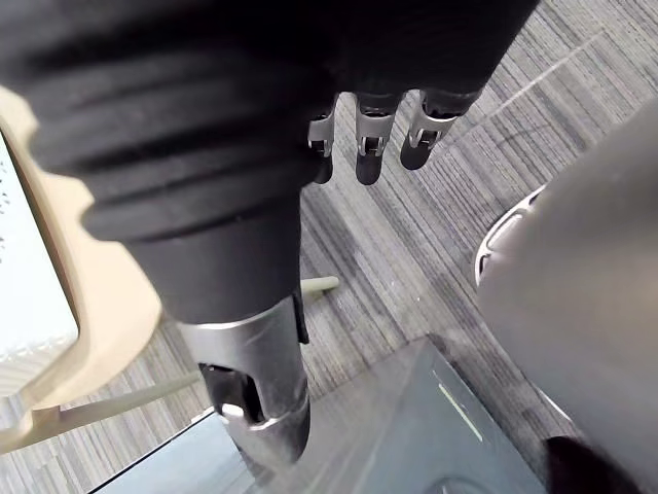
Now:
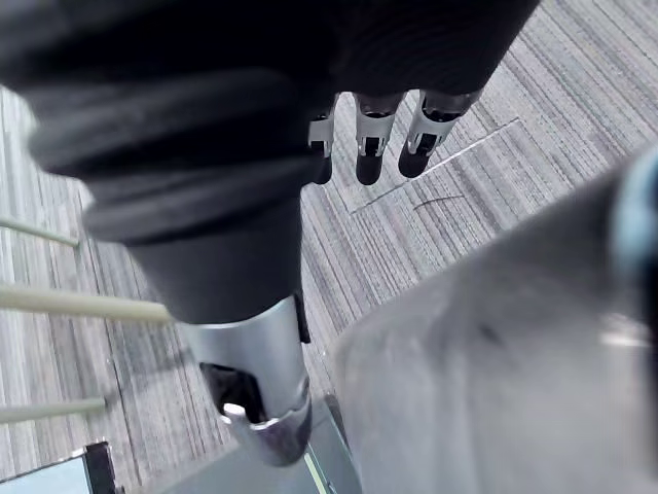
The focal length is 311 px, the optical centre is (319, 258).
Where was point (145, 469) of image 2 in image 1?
hidden
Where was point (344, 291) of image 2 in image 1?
[430, 240]
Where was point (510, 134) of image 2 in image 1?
[596, 48]
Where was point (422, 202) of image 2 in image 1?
[504, 137]
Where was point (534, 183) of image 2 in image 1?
[625, 100]
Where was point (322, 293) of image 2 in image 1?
[407, 246]
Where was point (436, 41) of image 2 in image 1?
on the gripper
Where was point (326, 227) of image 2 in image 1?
[402, 181]
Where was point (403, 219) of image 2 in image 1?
[485, 159]
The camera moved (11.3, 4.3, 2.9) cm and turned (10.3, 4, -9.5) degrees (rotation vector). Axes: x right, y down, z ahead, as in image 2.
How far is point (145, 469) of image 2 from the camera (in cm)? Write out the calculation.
Match in image 1: hidden, so can't triangulate
Depth ≈ 61.1 cm
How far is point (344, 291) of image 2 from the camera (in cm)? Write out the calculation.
Match in image 1: (430, 240)
Lens distortion: small
With the camera's turn undone = (430, 240) rotated by (-10.3, -4, 9.5) degrees = (404, 312)
Parallax in x = 404 − 344 = 60 px
Pixels from centre = 404 − 319 = 85 px
Depth = (focal length × move right − pixels from centre × move ahead) / parallax = (311 × 11.3 − 85 × 2.9) / 60 = (3514.3 − 246.5) / 60 = 3267.8 / 60 = 54.5 cm
